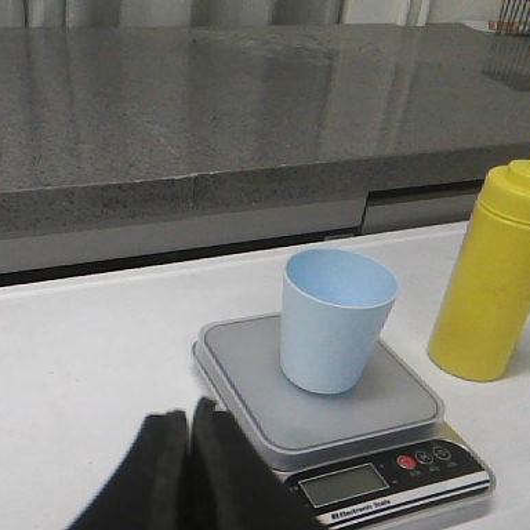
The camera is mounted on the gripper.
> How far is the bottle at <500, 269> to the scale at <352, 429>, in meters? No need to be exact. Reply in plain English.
As the crow flies, the bottle at <500, 269> to the scale at <352, 429> is 0.17 meters.
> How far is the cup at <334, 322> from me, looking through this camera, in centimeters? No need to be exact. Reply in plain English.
The depth of the cup at <334, 322> is 43 centimeters.
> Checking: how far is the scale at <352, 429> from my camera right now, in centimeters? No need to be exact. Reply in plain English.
From the lens, the scale at <352, 429> is about 45 centimeters away.
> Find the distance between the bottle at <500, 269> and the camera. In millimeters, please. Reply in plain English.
Measured from the camera, the bottle at <500, 269> is 496 millimeters away.
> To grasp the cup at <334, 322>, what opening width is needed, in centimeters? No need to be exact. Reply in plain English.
From the image, the width of the cup at <334, 322> is estimated at 7 centimeters.
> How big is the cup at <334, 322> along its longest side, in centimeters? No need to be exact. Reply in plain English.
The length of the cup at <334, 322> is about 10 centimeters.
